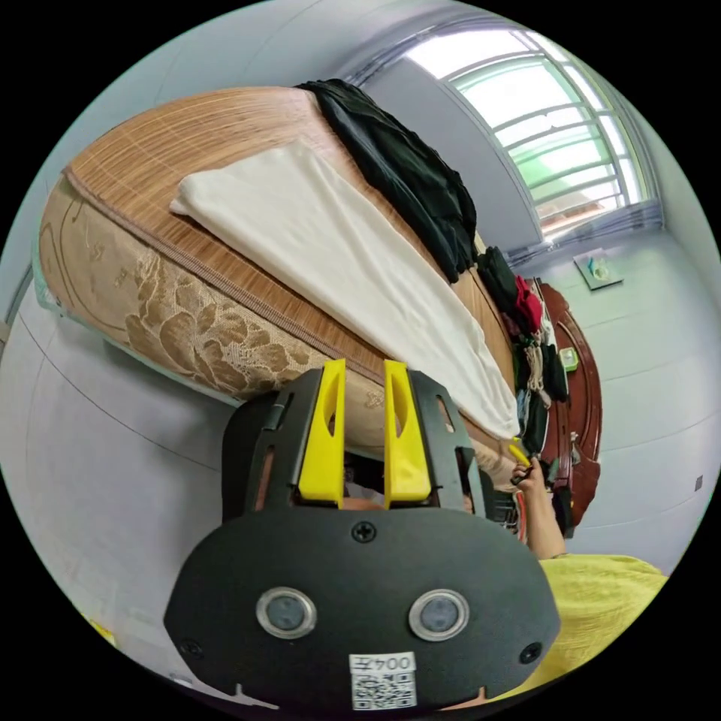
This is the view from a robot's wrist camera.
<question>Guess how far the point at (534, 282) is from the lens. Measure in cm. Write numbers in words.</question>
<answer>One hundred ninety-four centimetres</answer>
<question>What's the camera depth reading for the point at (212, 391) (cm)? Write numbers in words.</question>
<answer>Thirty-one centimetres</answer>
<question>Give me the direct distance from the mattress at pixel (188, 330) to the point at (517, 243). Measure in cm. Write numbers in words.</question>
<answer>Three hundred twenty-four centimetres</answer>
